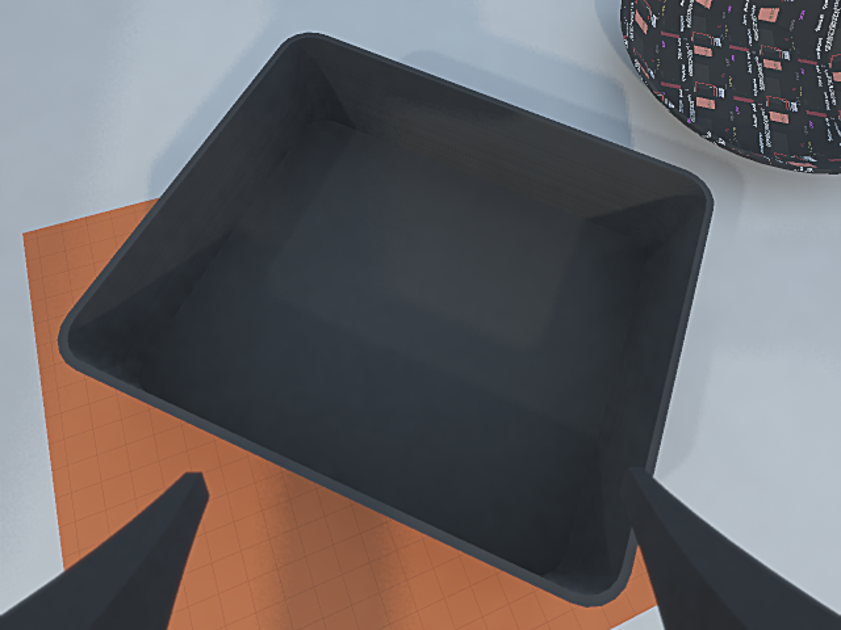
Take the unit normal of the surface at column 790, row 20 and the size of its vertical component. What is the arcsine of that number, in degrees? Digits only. 57
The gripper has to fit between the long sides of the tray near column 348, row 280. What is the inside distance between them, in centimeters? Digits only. 22.5
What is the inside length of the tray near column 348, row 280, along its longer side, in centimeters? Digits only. 26.0
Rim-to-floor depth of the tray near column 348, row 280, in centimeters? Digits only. 6.7
